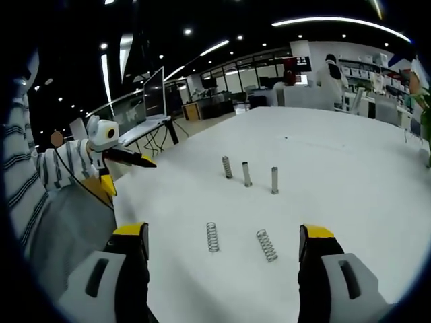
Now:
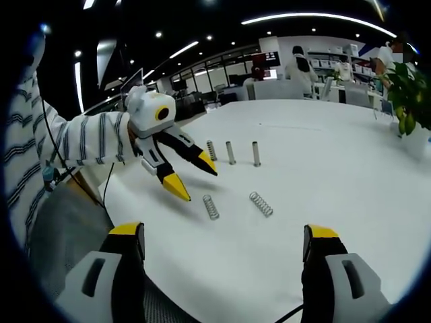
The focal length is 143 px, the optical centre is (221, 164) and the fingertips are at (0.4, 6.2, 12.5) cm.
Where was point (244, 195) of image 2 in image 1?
[252, 229]
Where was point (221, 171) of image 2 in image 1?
[234, 194]
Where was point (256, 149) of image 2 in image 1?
[276, 175]
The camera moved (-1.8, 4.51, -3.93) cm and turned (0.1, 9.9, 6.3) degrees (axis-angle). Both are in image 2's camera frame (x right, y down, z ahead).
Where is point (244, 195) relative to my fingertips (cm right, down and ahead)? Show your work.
In image 1: (252, 229)
Lens distortion: too large to triangulate
Estimated depth ≈ 25.8 cm
Right of the camera = (x - centre x) * depth / focal length = (244 - 221) * 25.8 / 143 = 4.1 cm
Down from the camera = (y - centre y) * depth / focal length = (195 - 164) * 25.8 / 143 = 5.6 cm
Offset = (right, down, depth) - fingertips = (4.1, 5.6, 25.8) - (0.4, 6.2, 12.5) = (3.7, -0.6, 13.3) cm
If I closed now, would that point be between the fingertips? no
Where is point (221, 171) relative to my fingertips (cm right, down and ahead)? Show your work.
In image 1: (234, 194)
Lens distortion: small
Without the rotation = (234, 194) rotated by (-0.1, -9.9, -6.3) degrees = (213, 194)
Parallax in y = 194 - 171 = 23 px
Pixels from centre = 194 - 164 = 30 px
Depth = (focal length * move down - pixels from centre * move ahead) / parallax = (143 * 4.51 - 30 * (-3.93)) / 23 = (644.93 - (-117.9)) / 23 = 762.83 / 23 = 33.2 cm
Right of the camera = (x - centre x) * depth / focal length = (221 - 221) * 33.2 / 143 = 0.0 cm
Down from the camera = (y - centre y) * depth / focal length = (171 - 164) * 33.2 / 143 = 1.6 cm
Offset = (right, down, depth) - fingertips = (0.0, 1.6, 33.2) - (0.4, 6.2, 12.5) = (-0.4, -4.6, 20.7) cm
If I closed now, would that point be between the fingertips? no
